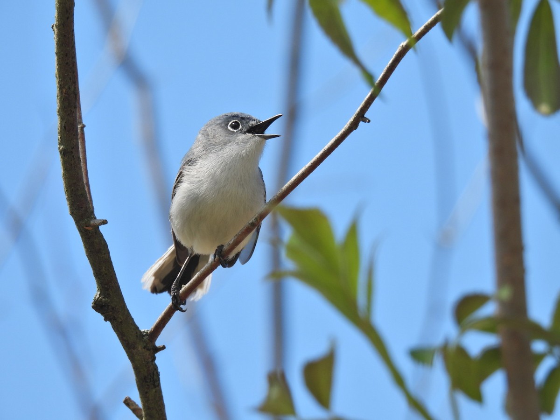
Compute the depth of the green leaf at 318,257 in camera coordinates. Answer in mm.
299 mm.
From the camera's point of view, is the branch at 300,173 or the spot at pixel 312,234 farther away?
The branch at 300,173.
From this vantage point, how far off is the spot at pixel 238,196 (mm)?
593 mm.
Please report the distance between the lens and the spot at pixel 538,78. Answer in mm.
357 mm.
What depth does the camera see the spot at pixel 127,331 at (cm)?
44.7 cm.
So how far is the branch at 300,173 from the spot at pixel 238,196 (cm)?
19.3 cm.
